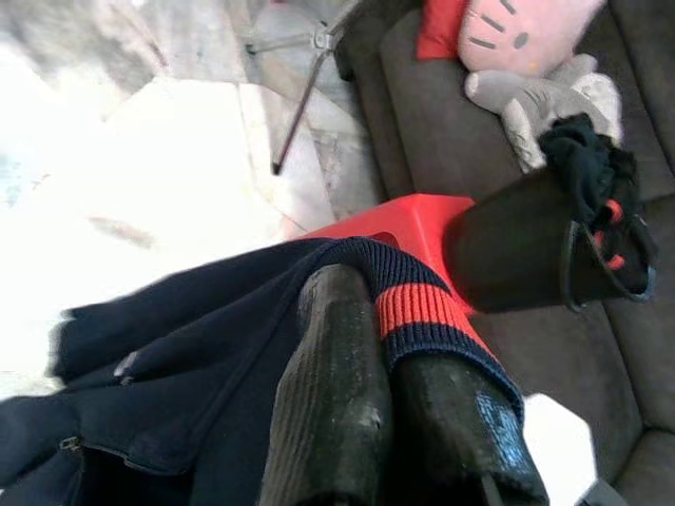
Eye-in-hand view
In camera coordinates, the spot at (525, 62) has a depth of 112.5 cm.
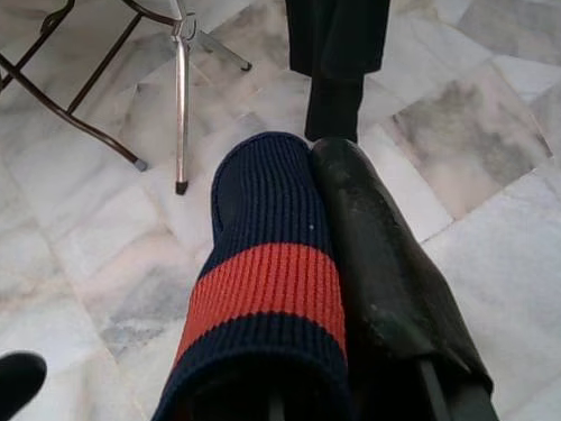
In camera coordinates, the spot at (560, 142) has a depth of 104.7 cm.
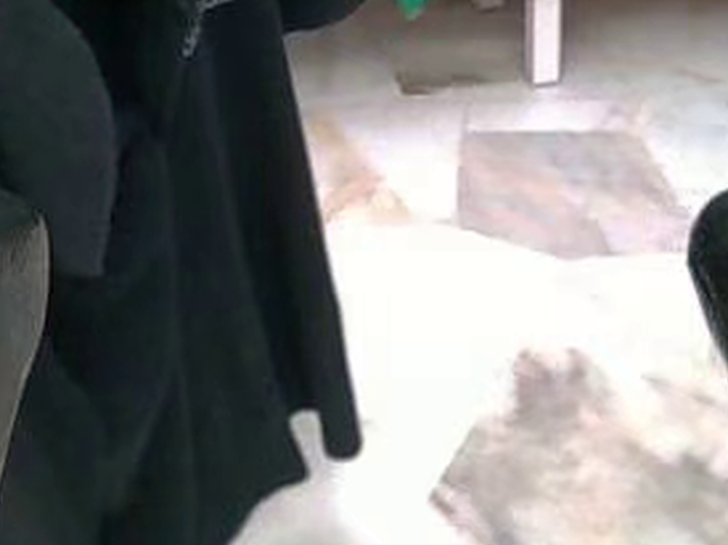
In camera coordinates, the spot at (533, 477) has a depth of 101.3 cm.
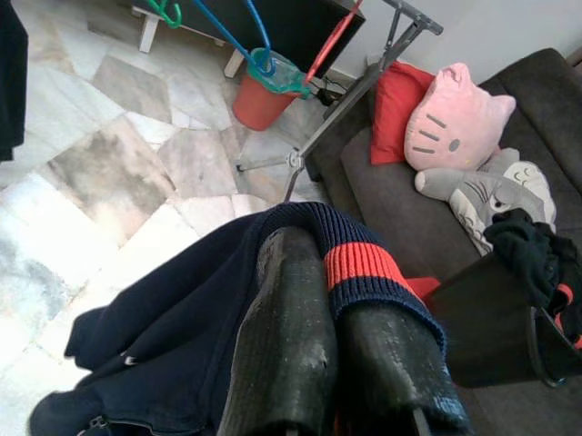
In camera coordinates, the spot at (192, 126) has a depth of 140.7 cm.
